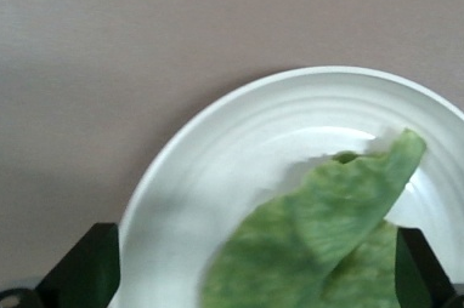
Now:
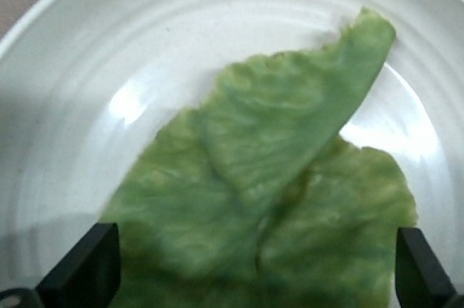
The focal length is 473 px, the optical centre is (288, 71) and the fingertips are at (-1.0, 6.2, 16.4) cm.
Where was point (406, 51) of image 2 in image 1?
[431, 155]
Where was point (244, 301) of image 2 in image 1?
out of view
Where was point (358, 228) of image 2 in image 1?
[389, 282]
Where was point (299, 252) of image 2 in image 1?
[348, 296]
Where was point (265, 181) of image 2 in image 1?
[334, 251]
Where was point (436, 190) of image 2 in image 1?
[443, 255]
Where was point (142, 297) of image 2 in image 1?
out of view
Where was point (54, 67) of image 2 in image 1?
[188, 157]
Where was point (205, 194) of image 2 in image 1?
[288, 253]
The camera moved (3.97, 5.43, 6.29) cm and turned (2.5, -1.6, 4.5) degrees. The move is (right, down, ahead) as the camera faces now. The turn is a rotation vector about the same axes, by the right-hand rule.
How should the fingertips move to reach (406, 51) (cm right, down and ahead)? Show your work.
Match in image 1: (431, 155)
Lens distortion: small
Without the rotation = (431, 155) rotated by (-2.5, 1.6, -4.5) degrees = (454, 165)
Shift in y = 165 - 51 = 114 px
Pixels from centre = 165 - 71 = 94 px
Depth = (focal length × move down - pixels from centre × move ahead) / shift = (473 × 5.43 - 94 × 6.29) / 114 = (2568.39 - 591.26) / 114 = 1977.13 / 114 = 17.3 cm
Right of the camera = (x - centre x) × depth / focal length = (406 - 288) × 17.3 / 473 = 4.3 cm
Down from the camera = (y - centre y) × depth / focal length = (51 - 71) × 17.3 / 473 = -0.7 cm
From the fingertips = (right, down, depth) - fingertips = (4.3, -0.7, 17.3) - (-1.0, 6.2, 16.4) = (5.3, -6.9, 0.9) cm
Between the fingers? no
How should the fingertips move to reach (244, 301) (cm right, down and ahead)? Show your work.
Match in image 1: out of view, so can't triangulate
Depth by eye ≈ 14.9 cm
Right of the camera = (x - centre x) × depth / focal length = (244 - 288) × 14.9 / 473 = -1.4 cm
Down from the camera = (y - centre y) × depth / focal length = (301 - 71) × 14.9 / 473 = 7.2 cm
From the fingertips = (right, down, depth) - fingertips = (-1.4, 7.2, 14.9) - (-1.0, 6.2, 16.4) = (-0.4, 1.0, -1.5) cm
Between the fingers? yes
